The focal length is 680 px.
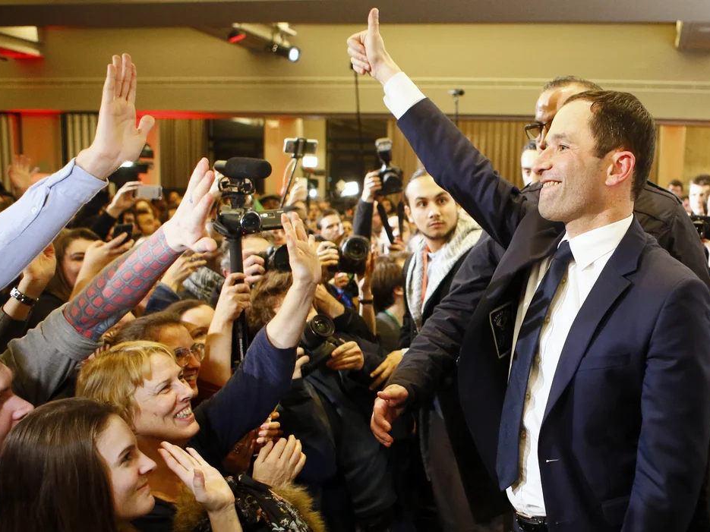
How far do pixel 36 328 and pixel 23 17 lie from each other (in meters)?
3.34

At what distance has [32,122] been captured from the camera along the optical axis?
821 centimetres

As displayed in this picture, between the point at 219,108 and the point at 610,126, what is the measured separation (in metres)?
7.58

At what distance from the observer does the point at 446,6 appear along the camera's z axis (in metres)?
3.48

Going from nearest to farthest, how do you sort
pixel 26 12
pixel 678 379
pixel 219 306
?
pixel 678 379 → pixel 219 306 → pixel 26 12

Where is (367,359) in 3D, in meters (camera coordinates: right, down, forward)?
(0.04, 0.28, 2.05)

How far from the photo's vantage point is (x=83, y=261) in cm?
251

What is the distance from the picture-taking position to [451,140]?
140 centimetres

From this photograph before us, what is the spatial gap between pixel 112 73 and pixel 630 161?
3.35 ft

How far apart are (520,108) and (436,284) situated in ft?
20.4

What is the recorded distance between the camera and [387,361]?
2.03 metres

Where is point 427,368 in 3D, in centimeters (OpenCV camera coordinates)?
(17, 24, 160)

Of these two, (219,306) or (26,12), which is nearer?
(219,306)

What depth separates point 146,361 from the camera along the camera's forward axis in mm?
1471

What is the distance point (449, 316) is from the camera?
5.45 feet

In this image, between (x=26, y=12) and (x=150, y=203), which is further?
(x=150, y=203)

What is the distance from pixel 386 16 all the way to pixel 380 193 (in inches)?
39.0

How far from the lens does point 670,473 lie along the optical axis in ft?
3.65

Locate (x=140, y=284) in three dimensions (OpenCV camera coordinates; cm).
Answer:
(-46, 4, 146)

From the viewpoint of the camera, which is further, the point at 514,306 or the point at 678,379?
the point at 514,306

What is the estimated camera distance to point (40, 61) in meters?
7.89

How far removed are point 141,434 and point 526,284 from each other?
2.84ft

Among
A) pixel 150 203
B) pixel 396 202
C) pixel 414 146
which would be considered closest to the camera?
pixel 414 146
